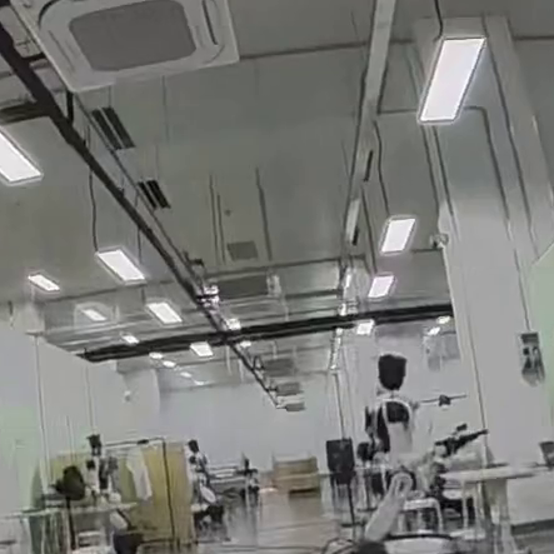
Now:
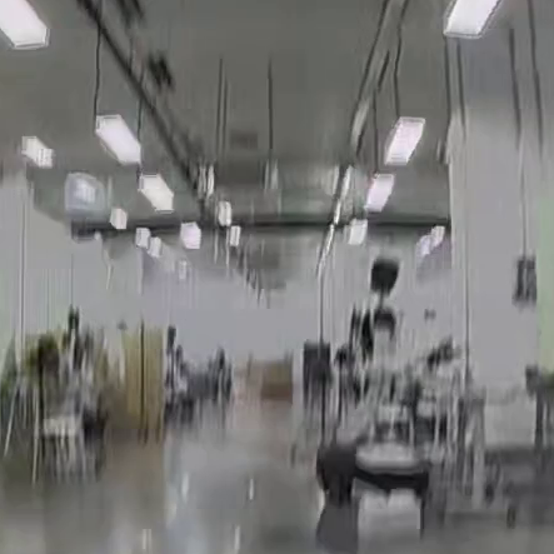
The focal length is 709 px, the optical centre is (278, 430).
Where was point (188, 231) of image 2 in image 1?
[199, 345]
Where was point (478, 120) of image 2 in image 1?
[465, 203]
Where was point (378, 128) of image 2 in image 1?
[371, 223]
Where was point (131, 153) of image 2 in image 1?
[135, 275]
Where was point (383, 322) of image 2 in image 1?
[397, 416]
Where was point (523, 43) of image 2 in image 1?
[497, 122]
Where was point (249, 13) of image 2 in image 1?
[232, 126]
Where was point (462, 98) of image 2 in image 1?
[446, 183]
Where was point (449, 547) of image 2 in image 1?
out of view
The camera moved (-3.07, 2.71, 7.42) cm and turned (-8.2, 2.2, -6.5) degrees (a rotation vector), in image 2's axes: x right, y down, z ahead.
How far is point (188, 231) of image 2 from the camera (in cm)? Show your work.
Match in image 1: (199, 345)
Lens distortion: too large to triangulate
Depth ≈ 772.7 cm
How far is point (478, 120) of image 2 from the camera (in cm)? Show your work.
Match in image 1: (465, 203)
Lens distortion: too large to triangulate
Depth ≈ 610.3 cm
